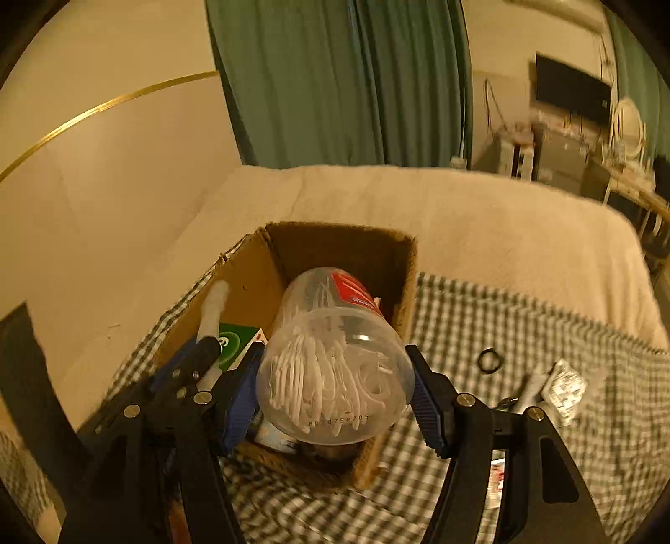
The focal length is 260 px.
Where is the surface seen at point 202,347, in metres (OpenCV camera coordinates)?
(-0.090, 0.046, 0.156)

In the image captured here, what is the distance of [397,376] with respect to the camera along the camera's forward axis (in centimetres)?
9.1

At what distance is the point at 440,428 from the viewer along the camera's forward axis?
0.212 feet

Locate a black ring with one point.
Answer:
(489, 360)

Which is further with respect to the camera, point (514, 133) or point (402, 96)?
point (402, 96)

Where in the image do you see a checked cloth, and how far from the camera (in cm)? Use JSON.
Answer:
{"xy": [503, 335], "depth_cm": 31.7}

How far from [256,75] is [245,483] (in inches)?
54.19

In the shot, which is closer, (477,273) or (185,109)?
(477,273)

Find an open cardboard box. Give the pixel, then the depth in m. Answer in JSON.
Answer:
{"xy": [260, 272], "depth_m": 0.369}

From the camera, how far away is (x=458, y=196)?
494 millimetres

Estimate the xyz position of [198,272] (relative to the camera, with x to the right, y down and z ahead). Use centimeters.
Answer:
(-30.0, -1.7, 51.1)

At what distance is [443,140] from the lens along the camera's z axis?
1878 mm

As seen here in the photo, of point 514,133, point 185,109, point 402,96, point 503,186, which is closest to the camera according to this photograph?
point 503,186

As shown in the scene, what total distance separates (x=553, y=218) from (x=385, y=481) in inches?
22.41

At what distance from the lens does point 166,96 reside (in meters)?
0.553

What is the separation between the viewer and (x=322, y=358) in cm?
9.3

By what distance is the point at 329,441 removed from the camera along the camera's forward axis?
96mm

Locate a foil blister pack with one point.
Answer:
(563,387)

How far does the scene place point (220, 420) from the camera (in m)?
0.064

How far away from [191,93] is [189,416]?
102.7 cm

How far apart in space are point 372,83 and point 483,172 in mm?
1236
